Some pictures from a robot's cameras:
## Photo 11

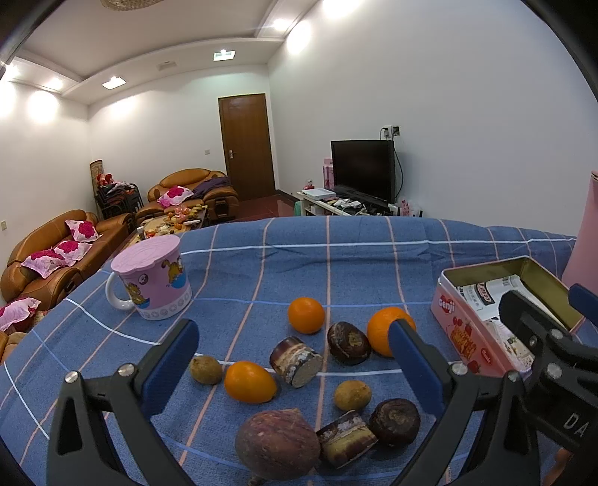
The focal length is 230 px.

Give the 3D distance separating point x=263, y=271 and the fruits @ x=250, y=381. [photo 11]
18.1 cm.
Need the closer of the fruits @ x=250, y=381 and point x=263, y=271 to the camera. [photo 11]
The fruits @ x=250, y=381.
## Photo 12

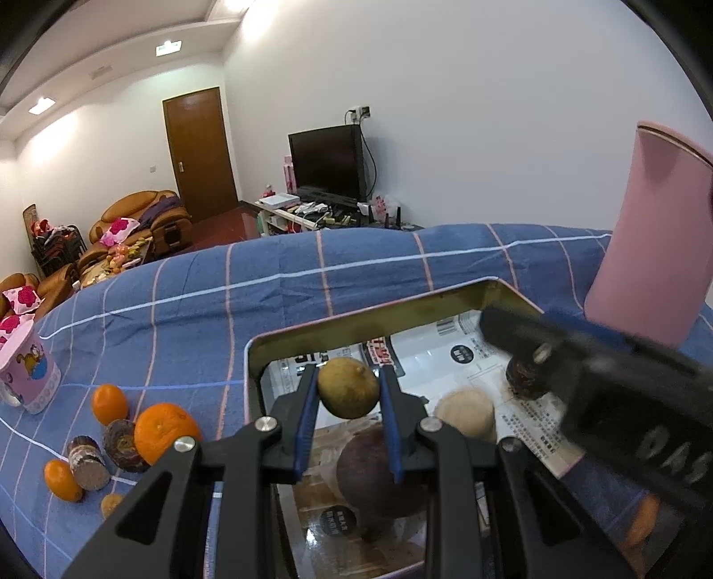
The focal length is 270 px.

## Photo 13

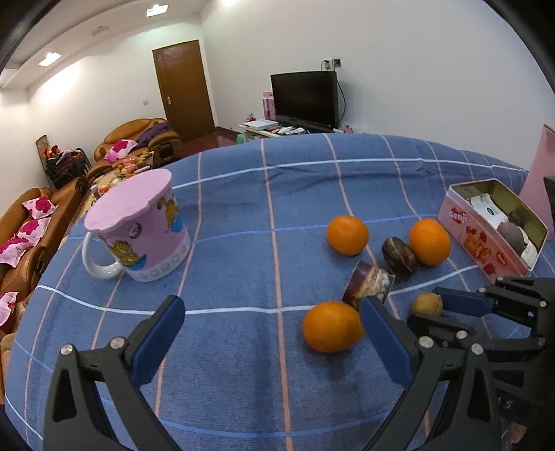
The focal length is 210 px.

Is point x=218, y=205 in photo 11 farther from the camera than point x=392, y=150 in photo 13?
Yes.
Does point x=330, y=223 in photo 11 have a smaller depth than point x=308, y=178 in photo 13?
No.
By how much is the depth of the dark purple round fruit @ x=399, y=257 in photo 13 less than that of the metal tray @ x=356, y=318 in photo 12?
4.0 cm.
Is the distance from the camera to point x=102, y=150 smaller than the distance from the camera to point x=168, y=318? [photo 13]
No.
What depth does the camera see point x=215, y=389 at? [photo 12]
19.0 cm.
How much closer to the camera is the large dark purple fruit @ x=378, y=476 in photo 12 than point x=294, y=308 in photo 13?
6.1 cm.
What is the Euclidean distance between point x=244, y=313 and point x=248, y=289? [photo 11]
4.5 cm.
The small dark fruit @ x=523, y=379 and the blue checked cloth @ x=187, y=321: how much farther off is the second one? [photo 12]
8.0 cm.
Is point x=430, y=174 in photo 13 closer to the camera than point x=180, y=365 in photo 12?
No.
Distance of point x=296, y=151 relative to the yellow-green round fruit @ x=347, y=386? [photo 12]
201.0 cm.
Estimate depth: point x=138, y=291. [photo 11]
22.7 cm.
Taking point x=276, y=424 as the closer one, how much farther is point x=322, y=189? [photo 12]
161.2 cm.
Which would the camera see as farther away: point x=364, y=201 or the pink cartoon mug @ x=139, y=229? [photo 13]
Point x=364, y=201.
